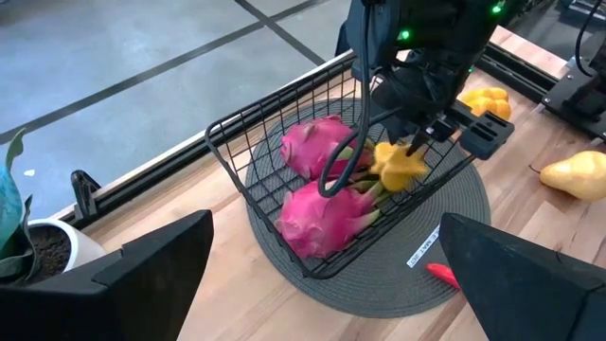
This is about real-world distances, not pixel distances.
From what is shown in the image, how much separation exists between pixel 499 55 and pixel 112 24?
2.522m

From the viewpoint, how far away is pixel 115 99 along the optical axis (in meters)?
1.811

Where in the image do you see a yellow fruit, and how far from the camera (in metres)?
[398, 164], 0.413 metres

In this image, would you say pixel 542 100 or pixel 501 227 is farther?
pixel 542 100

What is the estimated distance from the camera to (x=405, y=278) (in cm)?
40.6

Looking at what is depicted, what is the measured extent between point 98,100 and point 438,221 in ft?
6.629

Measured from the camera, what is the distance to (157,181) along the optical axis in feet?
1.508

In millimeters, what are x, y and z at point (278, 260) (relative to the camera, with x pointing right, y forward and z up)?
(-35, 410, -117)

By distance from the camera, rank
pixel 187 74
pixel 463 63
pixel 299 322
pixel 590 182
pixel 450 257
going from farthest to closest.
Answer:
pixel 187 74
pixel 590 182
pixel 299 322
pixel 463 63
pixel 450 257

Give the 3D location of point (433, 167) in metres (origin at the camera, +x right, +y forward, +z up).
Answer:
(0.210, 0.502, 0.010)

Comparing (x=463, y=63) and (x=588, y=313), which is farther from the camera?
(x=463, y=63)

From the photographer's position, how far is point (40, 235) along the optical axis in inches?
13.53

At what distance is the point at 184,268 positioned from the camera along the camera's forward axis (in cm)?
8.4

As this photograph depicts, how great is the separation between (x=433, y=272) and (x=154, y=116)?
1770 mm

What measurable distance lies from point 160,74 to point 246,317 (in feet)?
6.453

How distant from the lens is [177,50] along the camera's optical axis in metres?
2.085

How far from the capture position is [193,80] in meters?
1.940

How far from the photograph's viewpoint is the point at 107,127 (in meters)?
1.697
